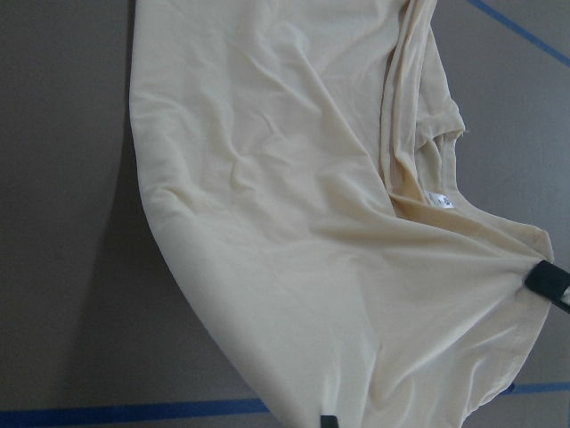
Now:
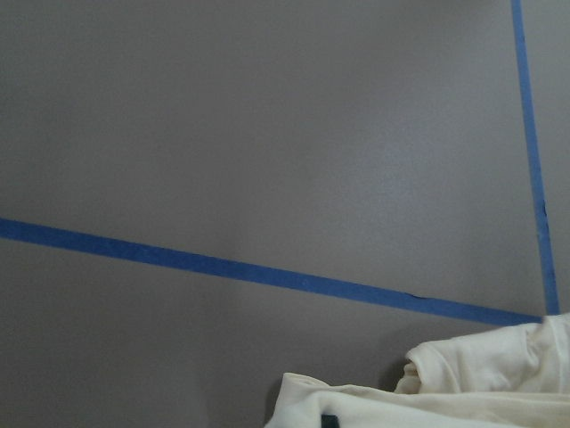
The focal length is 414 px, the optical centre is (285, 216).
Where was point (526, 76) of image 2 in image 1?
out of view
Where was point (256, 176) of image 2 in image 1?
out of view
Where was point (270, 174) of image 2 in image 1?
out of view
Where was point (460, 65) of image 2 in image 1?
out of view
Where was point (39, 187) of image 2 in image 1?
out of view
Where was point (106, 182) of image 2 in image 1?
out of view
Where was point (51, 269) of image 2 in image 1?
out of view
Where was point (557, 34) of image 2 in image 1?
out of view
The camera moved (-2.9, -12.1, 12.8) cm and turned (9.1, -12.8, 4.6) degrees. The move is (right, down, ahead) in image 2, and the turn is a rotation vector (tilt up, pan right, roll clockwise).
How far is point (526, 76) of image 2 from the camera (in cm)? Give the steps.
Match in image 1: out of view, so can't triangulate
Depth by eye ≈ 33.7 cm
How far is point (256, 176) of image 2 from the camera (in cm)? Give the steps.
Match in image 1: out of view, so can't triangulate
Depth by eye ≈ 25.5 cm
